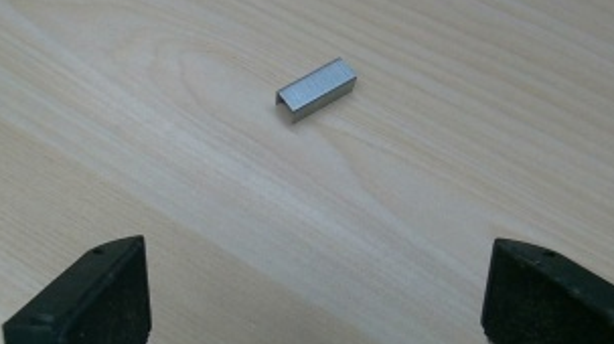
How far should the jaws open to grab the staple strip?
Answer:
0.6 inches, roughly.
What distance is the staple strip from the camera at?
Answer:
It's about 7.3 inches away.
